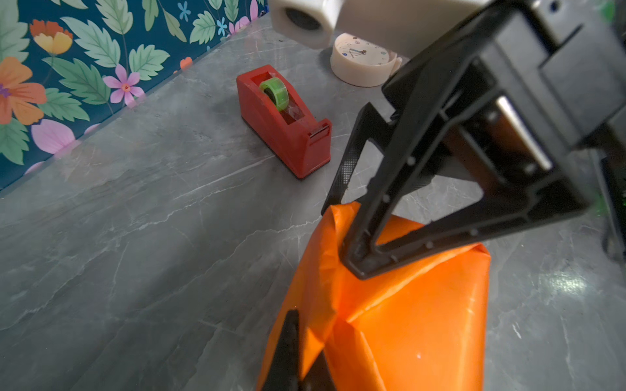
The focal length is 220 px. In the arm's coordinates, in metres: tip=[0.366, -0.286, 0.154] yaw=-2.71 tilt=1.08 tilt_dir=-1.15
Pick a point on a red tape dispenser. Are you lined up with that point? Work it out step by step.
Red tape dispenser: at (284, 124)
Spot straight below the gripper: (298, 323)
Error right in the image ≈ -0.016 m
Error up in the image ≈ 0.220 m
Image right, in the arm's axes = (cos(yaw), sin(yaw)) = (cos(-2.71), sin(-2.71)) = (-0.908, -0.418)
Image up, in the arm's axes = (-sin(yaw), cos(yaw)) = (0.418, -0.908)
Move = error right × image right + error up × image up = -0.016 × (-0.908, -0.418) + 0.220 × (0.418, -0.908) = (0.106, -0.193) m
Target = tip + move = (0.366, -0.286) + (0.106, -0.193) = (0.472, -0.479) m
Length of the move = √(0.106² + (-0.193)²) = 0.220 m
Lined up (within 0.02 m)? 0.220 ≥ 0.02, so no
